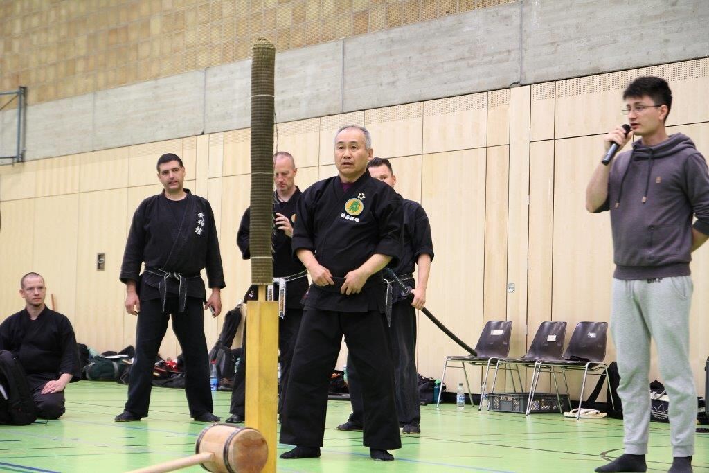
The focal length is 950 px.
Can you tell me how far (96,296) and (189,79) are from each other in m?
3.74

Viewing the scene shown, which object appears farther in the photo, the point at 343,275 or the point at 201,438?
the point at 343,275

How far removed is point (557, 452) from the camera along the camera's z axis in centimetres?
539

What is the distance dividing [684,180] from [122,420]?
4314 millimetres

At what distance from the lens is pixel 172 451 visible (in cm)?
498

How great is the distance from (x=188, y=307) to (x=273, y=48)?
4216mm

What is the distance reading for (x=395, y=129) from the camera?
36.7 ft

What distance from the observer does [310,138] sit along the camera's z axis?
477 inches

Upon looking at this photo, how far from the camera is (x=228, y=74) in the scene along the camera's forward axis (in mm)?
13031

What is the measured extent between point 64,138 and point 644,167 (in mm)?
12583

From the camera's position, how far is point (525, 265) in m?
9.91

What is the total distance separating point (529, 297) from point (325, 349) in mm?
5450

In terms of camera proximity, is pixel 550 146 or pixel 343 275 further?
pixel 550 146

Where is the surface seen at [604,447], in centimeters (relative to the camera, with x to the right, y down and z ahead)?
(155, 131, 586)

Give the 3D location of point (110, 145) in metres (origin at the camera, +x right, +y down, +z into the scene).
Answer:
(-3.79, -1.41, 14.68)

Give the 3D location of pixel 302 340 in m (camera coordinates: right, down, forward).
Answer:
(-0.27, 0.53, 4.82)

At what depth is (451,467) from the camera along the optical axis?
4.55 metres

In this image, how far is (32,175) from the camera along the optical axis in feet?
52.2

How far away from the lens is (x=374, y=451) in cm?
478

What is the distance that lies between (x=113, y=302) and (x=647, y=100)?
11332mm

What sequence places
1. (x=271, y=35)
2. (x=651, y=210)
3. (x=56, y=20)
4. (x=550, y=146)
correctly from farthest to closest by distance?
(x=56, y=20) → (x=271, y=35) → (x=550, y=146) → (x=651, y=210)

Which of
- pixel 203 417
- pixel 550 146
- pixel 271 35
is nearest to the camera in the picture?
pixel 203 417

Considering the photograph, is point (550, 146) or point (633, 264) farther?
point (550, 146)
